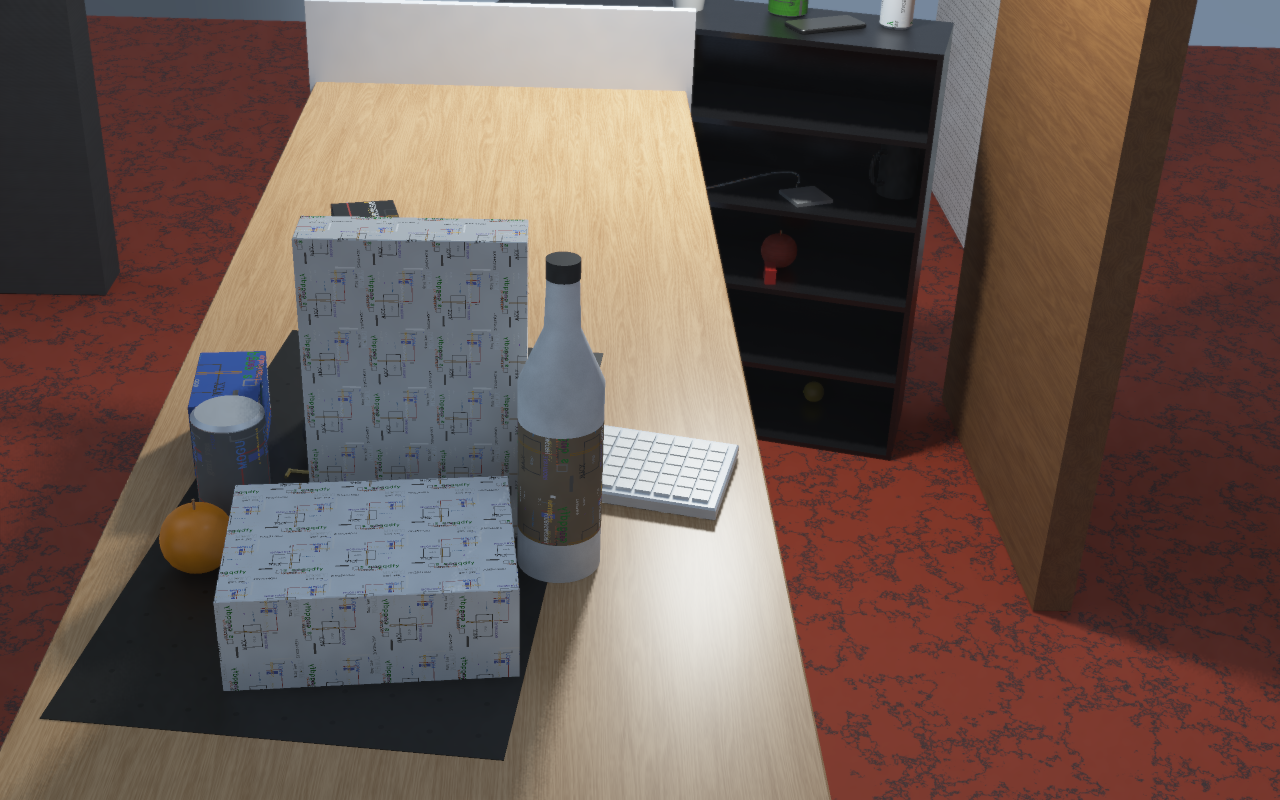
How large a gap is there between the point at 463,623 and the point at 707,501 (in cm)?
33.7

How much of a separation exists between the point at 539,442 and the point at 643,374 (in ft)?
1.453

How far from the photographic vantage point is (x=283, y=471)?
156.6cm

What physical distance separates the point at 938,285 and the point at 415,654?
2827mm

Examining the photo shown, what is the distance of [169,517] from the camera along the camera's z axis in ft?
4.556

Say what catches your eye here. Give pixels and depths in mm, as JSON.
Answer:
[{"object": "bottle", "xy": [560, 438], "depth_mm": 1344}]

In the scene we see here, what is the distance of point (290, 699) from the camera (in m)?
1.261

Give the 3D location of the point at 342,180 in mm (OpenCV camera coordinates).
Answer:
(-430, -318, 2274)

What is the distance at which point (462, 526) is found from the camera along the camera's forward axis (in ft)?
4.365

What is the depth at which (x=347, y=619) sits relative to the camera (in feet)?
4.094

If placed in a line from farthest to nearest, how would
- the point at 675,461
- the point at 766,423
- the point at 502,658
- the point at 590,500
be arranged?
the point at 766,423 → the point at 675,461 → the point at 590,500 → the point at 502,658

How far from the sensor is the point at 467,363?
54.57 inches

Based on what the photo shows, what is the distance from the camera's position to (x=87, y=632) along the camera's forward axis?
132.9 centimetres

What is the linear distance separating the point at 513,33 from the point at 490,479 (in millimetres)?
1429

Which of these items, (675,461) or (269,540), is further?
(675,461)

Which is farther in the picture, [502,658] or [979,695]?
[979,695]

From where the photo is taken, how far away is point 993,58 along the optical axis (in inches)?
118.18

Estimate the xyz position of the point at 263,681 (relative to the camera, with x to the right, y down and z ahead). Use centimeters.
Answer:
(-30.3, 22.7, 126.6)
